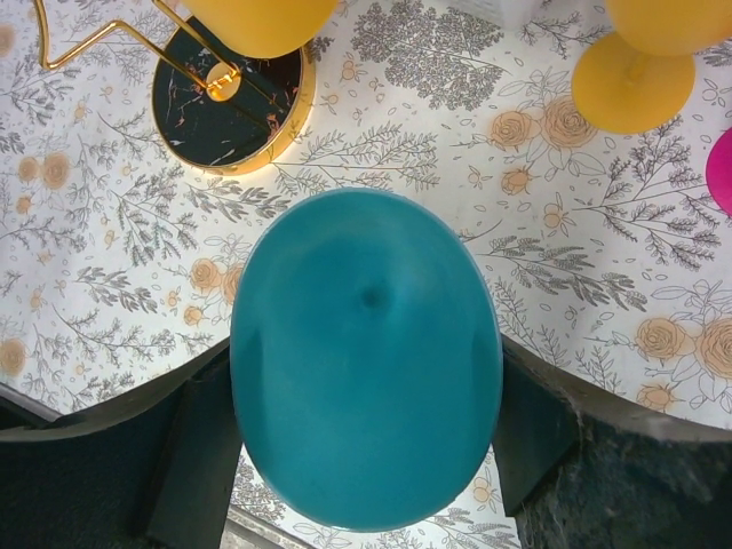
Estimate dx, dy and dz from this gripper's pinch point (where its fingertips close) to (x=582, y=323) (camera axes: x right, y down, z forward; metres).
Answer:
(0.147, 0.011, 0.157)

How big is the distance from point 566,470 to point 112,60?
21.21 inches

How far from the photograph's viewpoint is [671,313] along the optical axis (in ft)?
0.953

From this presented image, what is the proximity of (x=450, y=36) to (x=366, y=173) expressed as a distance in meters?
0.123

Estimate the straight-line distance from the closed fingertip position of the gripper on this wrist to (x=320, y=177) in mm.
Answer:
249

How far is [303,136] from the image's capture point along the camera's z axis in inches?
14.91

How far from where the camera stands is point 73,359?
44.3cm

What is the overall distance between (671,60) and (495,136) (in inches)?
4.76

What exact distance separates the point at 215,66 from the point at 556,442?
0.405 meters

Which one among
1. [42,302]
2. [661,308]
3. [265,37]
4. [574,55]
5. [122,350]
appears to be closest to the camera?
[265,37]

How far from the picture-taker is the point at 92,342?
0.437 meters

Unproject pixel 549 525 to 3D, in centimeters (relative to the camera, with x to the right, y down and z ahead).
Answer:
(3.6, 4.9, 8.9)

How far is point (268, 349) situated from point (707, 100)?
13.16 inches

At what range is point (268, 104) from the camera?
367mm

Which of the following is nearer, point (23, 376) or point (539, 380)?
point (539, 380)

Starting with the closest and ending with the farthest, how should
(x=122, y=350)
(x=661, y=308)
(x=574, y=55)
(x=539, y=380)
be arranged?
(x=539, y=380) < (x=661, y=308) < (x=574, y=55) < (x=122, y=350)

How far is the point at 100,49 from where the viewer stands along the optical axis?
455 millimetres

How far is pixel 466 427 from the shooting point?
0.354 ft

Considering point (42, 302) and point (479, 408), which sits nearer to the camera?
point (479, 408)

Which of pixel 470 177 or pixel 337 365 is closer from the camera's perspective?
pixel 337 365

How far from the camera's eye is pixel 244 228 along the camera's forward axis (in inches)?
15.41

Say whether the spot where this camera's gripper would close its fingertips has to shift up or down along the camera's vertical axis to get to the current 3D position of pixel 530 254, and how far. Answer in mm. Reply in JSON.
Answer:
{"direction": "up", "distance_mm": 37}

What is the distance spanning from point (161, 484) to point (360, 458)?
4.5 centimetres

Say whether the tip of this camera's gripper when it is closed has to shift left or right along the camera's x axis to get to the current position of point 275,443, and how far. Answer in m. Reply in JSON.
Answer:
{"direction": "left", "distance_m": 0.022}

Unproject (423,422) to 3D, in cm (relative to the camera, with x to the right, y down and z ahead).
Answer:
(1.3, 3.5, 10.8)

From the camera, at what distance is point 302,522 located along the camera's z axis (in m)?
0.360

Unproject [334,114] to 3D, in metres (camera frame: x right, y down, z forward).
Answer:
(-0.030, -0.137, 0.371)
